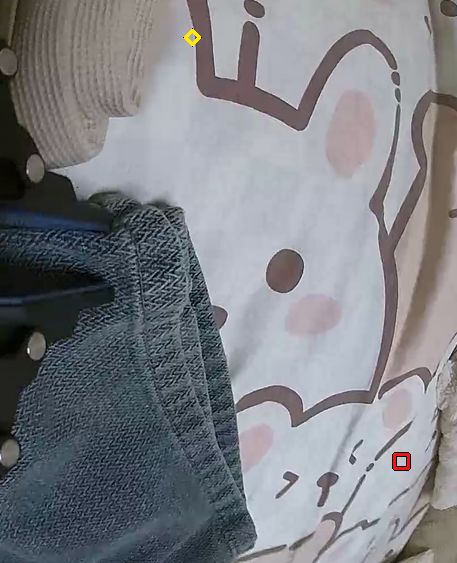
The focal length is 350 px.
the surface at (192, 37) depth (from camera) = 13.3 cm.
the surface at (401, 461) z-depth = 37.0 cm.
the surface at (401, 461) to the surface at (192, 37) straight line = 48.5 cm.
